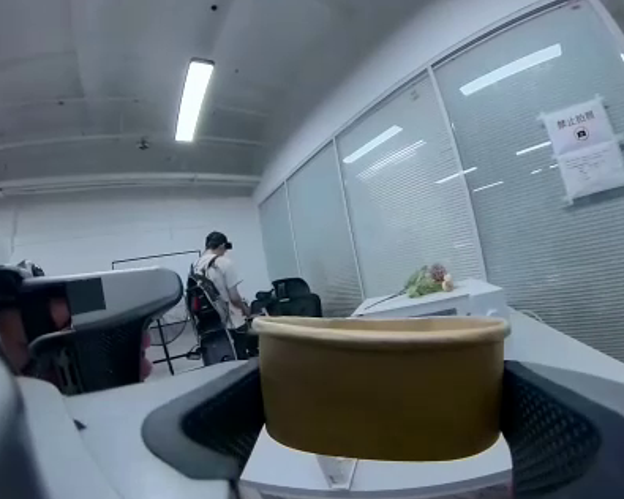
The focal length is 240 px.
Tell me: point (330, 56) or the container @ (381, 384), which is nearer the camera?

the container @ (381, 384)

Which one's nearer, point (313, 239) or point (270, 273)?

point (313, 239)

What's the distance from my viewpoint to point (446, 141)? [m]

1.34 m

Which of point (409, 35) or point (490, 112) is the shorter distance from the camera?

point (490, 112)

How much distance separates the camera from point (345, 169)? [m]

2.29 m

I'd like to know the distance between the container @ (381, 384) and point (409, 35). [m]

2.35 m

